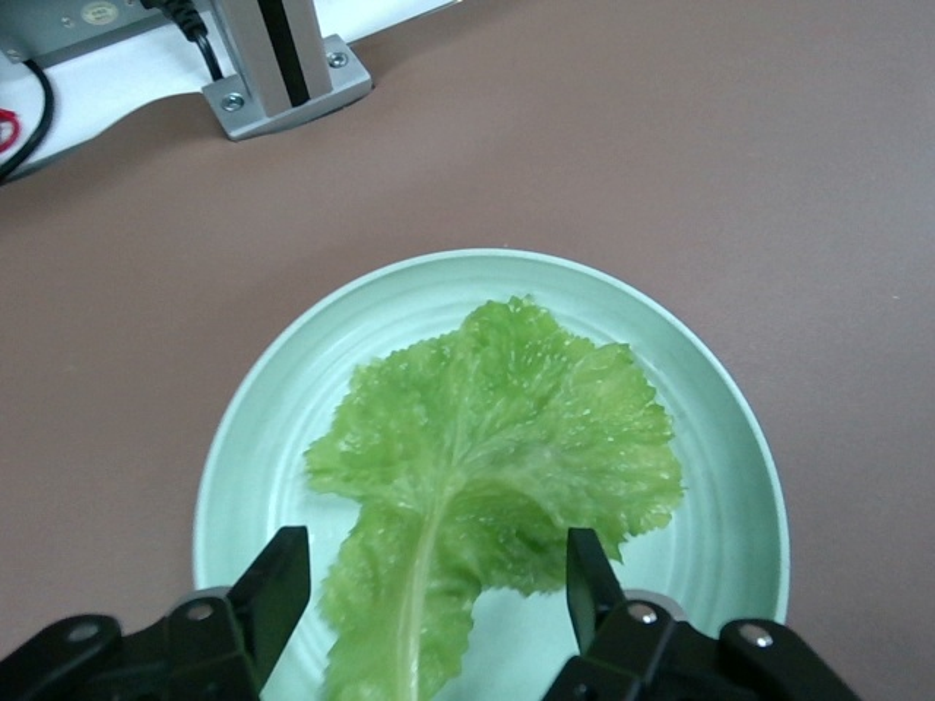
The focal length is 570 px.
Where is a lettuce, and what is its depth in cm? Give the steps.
Location: (497, 454)
Edge pixels: (321, 586), (634, 355)
Apparent span = √((634 − 321)² + (586 − 355)²) = 389 px
Real span ≈ 13.6 cm
Depth = focal length × real span ÷ apparent span = 570 × 13.6 ÷ 389 = 19.9 cm
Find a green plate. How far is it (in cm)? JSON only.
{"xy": [263, 425], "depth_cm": 20.8}
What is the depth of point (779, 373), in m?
0.24
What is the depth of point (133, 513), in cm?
21.1
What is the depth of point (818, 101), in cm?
30.2
